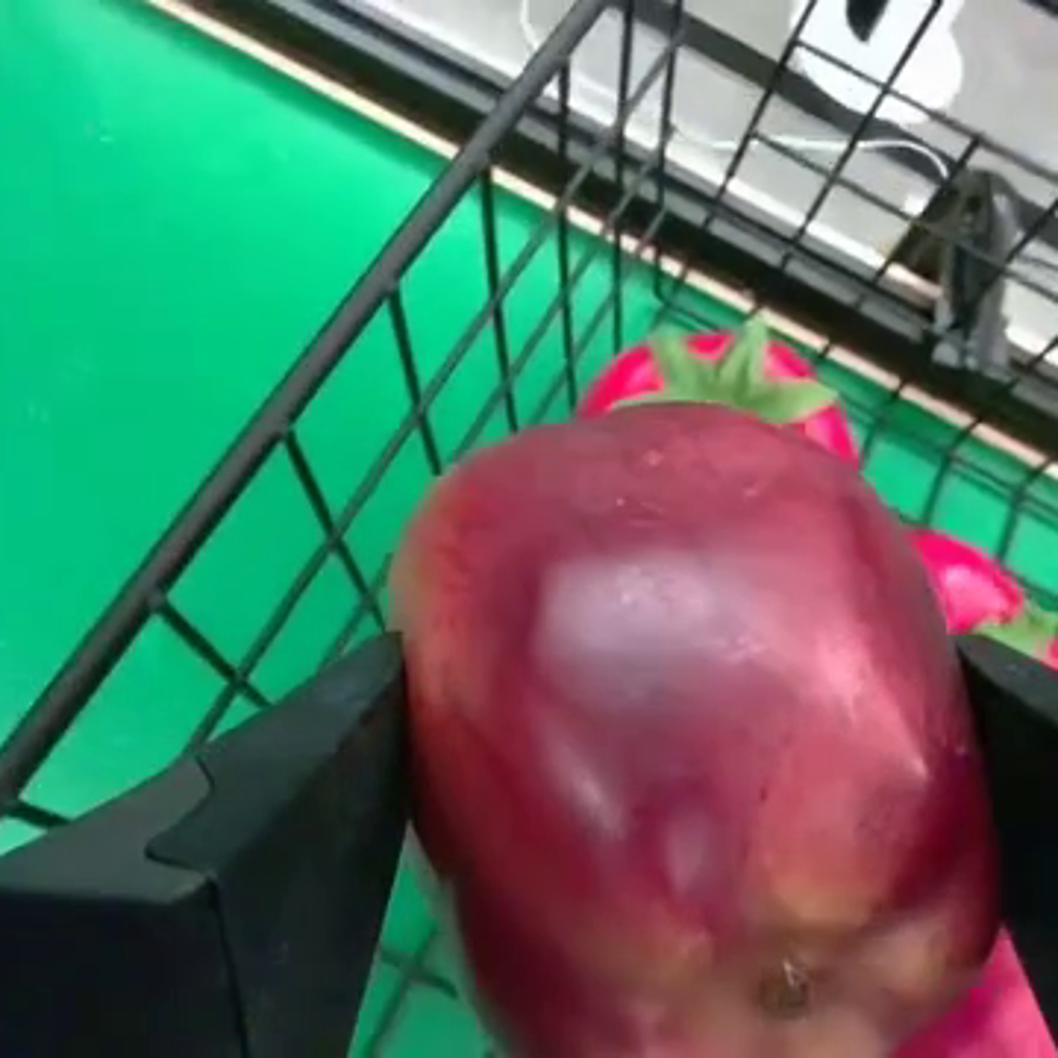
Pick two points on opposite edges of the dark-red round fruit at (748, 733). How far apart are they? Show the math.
Actual size ≈ 5.3 cm
Edges: (414, 792), (964, 696)
Size in pixels = sqrt((964 - 414)^2 + (792 - 696)^2) = 558 px
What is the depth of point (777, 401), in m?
0.222
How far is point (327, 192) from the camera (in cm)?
29.9
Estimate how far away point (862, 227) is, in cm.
32.5
